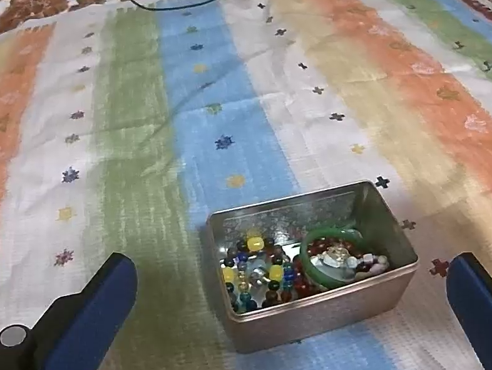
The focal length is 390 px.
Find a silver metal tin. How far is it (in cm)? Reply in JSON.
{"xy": [358, 206], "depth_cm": 32.9}
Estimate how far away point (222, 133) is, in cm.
44.4
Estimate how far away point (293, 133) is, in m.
0.447
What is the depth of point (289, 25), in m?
0.644
